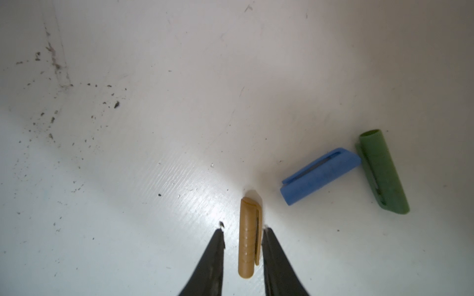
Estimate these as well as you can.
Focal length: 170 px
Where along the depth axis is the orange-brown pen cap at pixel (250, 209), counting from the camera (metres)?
I'd estimate 0.124 metres.
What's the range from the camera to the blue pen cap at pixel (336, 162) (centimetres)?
11.6 centimetres from the camera.
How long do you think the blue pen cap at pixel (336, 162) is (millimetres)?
56 millimetres end to end.
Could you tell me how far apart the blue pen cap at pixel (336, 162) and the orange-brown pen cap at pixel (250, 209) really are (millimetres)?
Roughly 68 millimetres.
